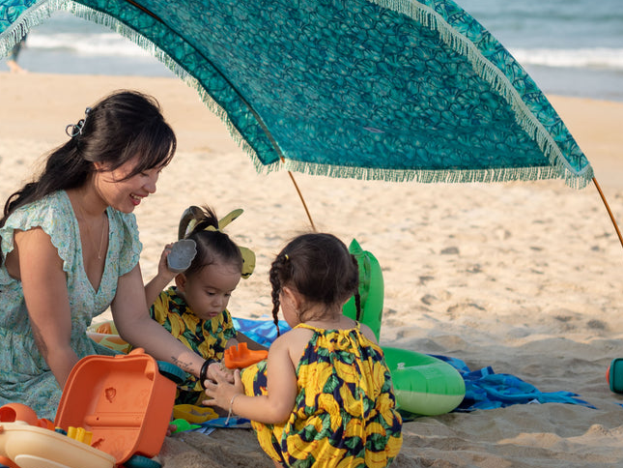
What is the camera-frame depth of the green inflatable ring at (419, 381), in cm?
411.3
